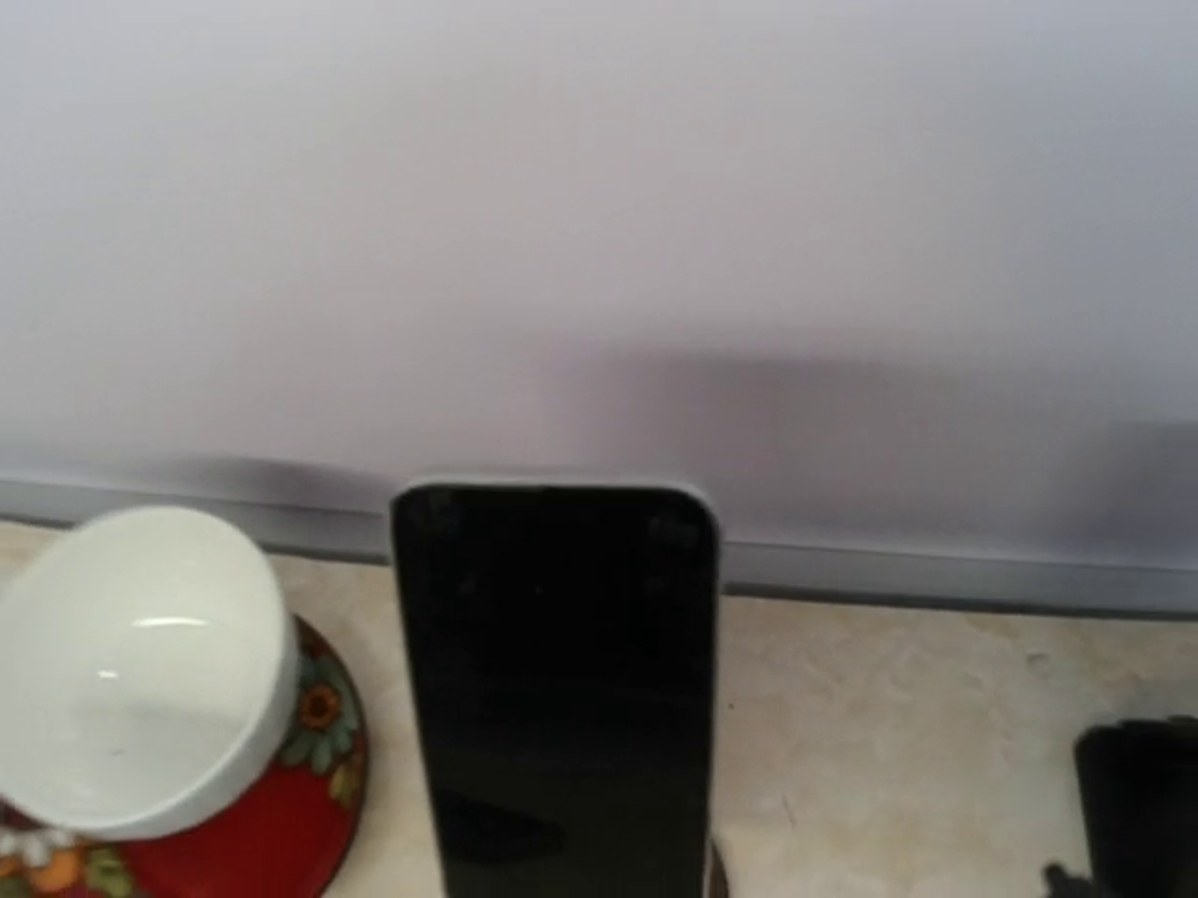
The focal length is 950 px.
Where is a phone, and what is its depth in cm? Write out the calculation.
Pixel: (558, 599)
Opposite edges: (414, 690), (714, 690)
Apparent size = 714 - 414 = 300 px
Physical size ≈ 6.7 cm
Distance = focal length × physical size / apparent size = 950 × 6.7 / 300 = 21.2 cm
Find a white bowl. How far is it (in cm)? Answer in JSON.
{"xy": [152, 663], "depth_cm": 33.6}
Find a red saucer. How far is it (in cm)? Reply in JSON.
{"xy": [281, 842], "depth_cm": 32.0}
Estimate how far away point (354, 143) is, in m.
0.269
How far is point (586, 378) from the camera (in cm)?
33.9
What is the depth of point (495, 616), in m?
0.201
